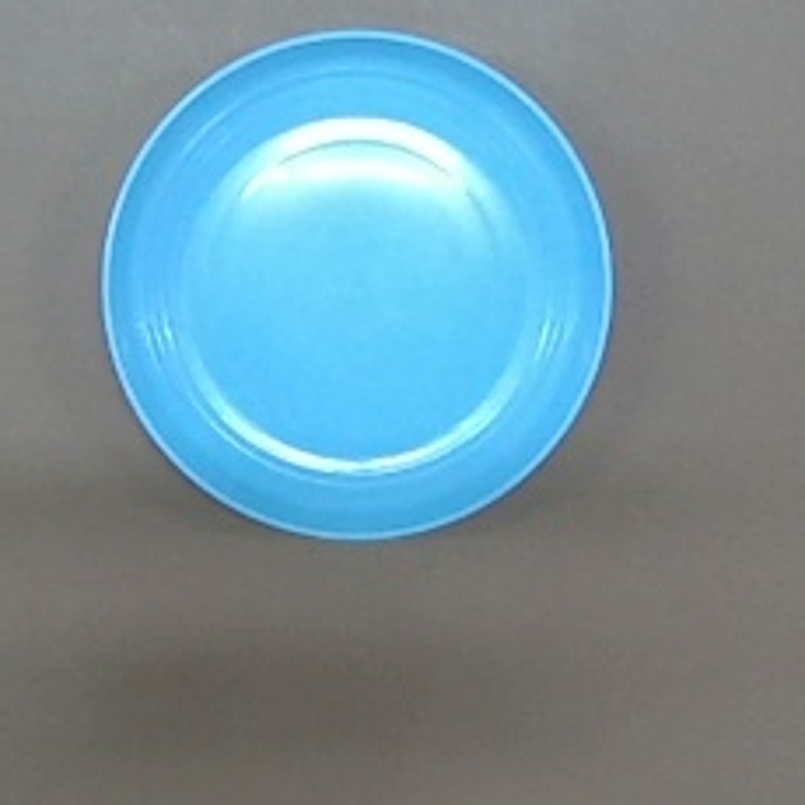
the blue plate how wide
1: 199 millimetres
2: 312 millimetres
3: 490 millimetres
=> 1
